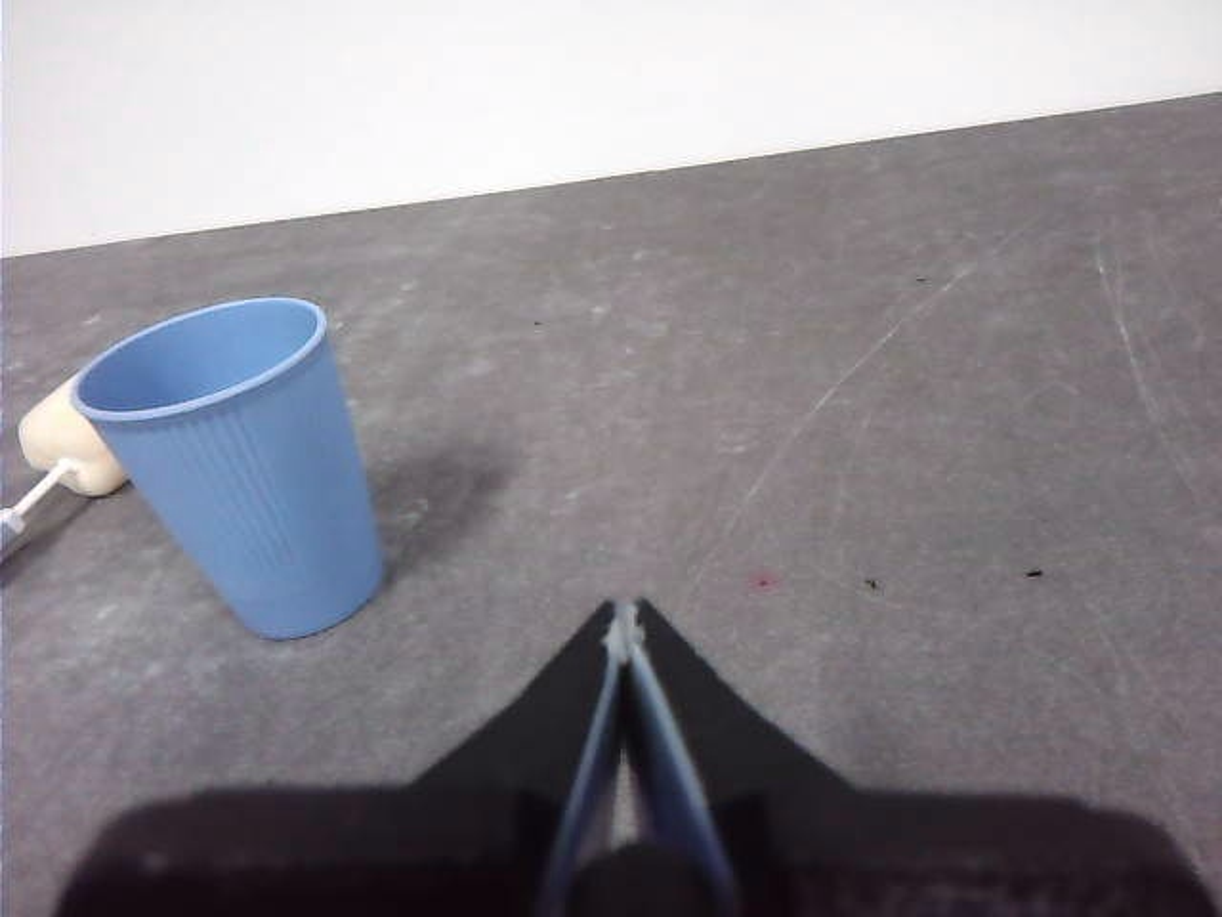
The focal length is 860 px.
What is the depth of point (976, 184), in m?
0.589
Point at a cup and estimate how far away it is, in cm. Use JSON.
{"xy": [239, 467], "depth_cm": 25.4}
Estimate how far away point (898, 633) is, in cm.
27.7
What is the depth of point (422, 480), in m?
0.396
